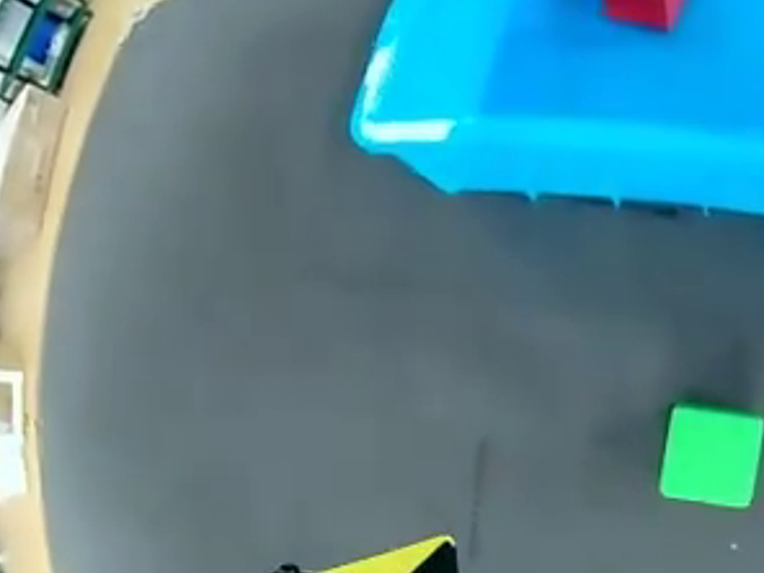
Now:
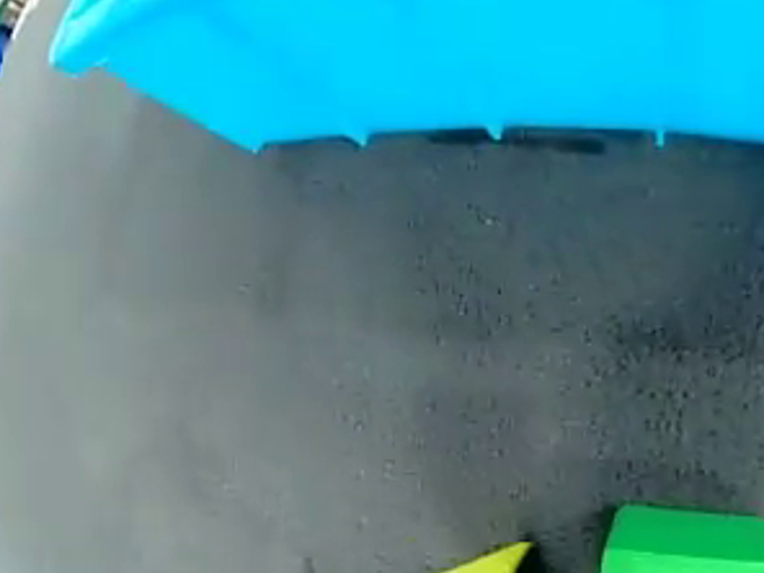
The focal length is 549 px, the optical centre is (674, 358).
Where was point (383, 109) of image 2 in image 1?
[552, 184]
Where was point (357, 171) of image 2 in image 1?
[528, 215]
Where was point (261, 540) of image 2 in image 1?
[448, 436]
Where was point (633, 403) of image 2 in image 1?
[690, 352]
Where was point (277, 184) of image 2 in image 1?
[468, 216]
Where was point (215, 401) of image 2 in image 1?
[419, 348]
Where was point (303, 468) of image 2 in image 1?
[488, 388]
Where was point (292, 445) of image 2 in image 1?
[481, 374]
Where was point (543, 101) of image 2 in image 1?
[647, 190]
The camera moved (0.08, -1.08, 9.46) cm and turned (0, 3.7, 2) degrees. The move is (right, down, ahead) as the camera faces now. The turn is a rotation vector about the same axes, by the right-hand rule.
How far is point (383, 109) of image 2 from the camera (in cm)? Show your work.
In image 1: (552, 184)
Lens distortion: too large to triangulate
Depth ≈ 9.2 cm
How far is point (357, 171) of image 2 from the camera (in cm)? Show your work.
In image 1: (528, 215)
Lens distortion: too large to triangulate
Depth ≈ 10.5 cm
